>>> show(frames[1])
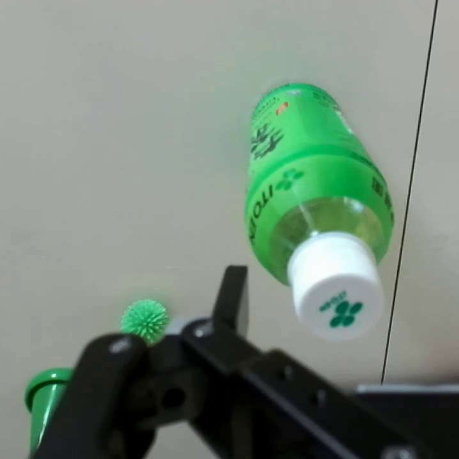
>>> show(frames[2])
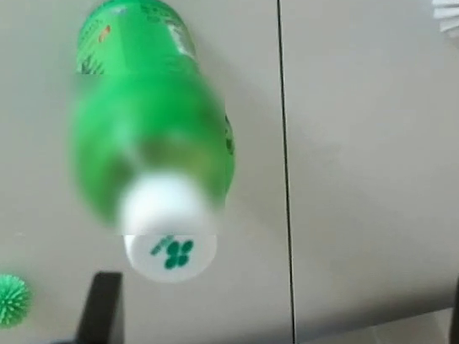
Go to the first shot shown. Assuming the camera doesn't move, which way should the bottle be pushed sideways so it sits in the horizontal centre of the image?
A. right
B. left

B. left

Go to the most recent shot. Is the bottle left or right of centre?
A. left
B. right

A. left

